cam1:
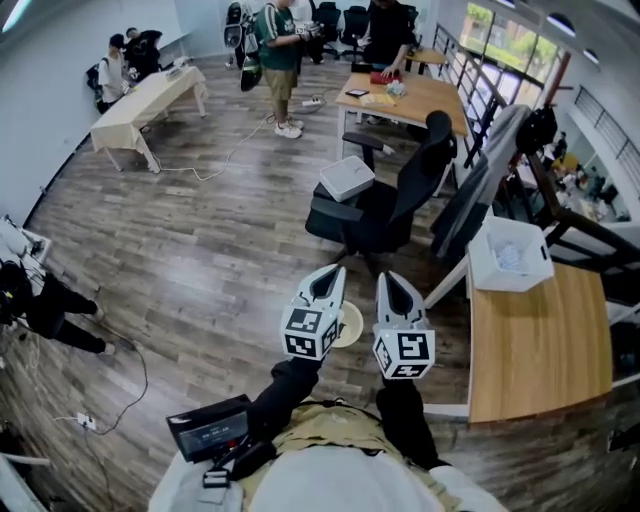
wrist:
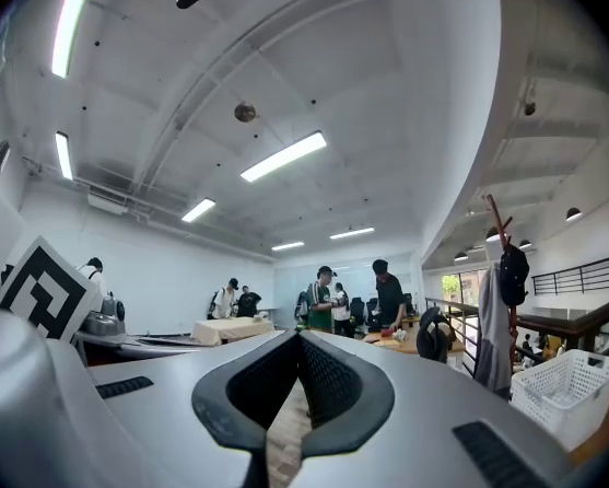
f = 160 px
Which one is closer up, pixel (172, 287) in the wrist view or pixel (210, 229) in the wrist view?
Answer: Pixel (172, 287) in the wrist view
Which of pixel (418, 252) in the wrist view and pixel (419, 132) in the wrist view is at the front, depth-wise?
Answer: Pixel (419, 132) in the wrist view
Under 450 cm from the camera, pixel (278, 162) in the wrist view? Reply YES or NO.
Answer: YES
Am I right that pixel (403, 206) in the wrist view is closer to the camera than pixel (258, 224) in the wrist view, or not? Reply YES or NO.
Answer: YES
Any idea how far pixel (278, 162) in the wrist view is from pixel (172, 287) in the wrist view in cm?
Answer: 388 cm
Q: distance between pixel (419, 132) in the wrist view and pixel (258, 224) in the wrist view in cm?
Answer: 482 cm
